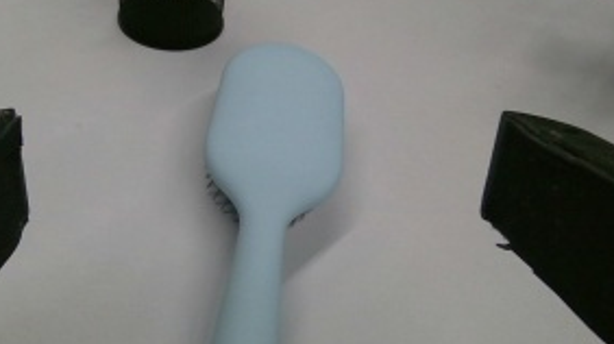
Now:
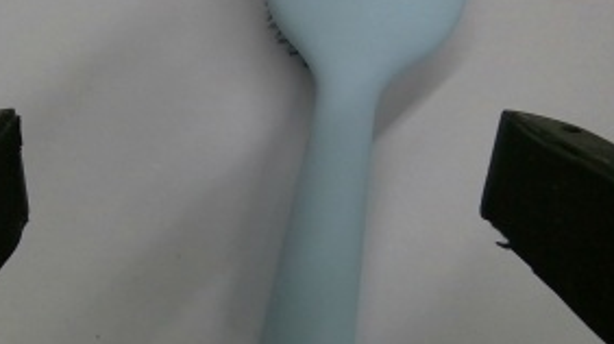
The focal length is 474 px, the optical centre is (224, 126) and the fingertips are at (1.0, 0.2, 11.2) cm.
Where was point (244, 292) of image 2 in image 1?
out of view
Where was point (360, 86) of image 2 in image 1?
[273, 215]
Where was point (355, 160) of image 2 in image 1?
[268, 267]
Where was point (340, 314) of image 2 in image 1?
out of view
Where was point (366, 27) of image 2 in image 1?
[275, 176]
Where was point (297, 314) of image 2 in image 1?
out of view
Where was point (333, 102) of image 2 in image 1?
[251, 226]
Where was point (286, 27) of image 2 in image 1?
[218, 176]
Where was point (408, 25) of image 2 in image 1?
[304, 176]
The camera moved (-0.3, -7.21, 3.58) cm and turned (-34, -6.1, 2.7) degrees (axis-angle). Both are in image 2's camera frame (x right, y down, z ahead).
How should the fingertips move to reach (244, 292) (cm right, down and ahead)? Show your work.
Match in image 1: out of view, so can't triangulate
Estimated depth ≈ 17.3 cm
Right of the camera = (x - centre x) × depth / focal length = (244 - 224) × 17.3 / 474 = 0.7 cm
Down from the camera = (y - centre y) × depth / focal length = (292 - 126) × 17.3 / 474 = 6.1 cm
From the fingertips = (right, down, depth) - fingertips = (0.7, 6.1, 17.3) - (1.0, 0.2, 11.2) = (-0.3, 5.9, 6.1) cm
Between the fingers? no
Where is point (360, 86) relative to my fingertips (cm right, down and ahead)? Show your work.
Match in image 1: (273, 215)
Lens distortion: small
With the camera's turn undone = (273, 215) rotated by (34, 6.1, -2.7) degrees = (329, -84)
Shift in y = -84 - 86 = -170 px
Pixels from centre = -84 - 126 = -210 px
Depth = (focal length × move down - pixels from centre × move ahead) / shift = (474 × (-7.21) - (-210) × 3.58) / (-170) = (-3417.54 - (-751.8)) / (-170) = -2665.74 / (-170) = 15.7 cm
Right of the camera = (x - centre x) × depth / focal length = (360 - 224) × 15.7 / 474 = 4.5 cm
Down from the camera = (y - centre y) × depth / focal length = (86 - 126) × 15.7 / 474 = -1.3 cm
From the fingertips = (right, down, depth) - fingertips = (4.5, -1.3, 15.7) - (1.0, 0.2, 11.2) = (3.5, -1.5, 4.5) cm
Between the fingers? no
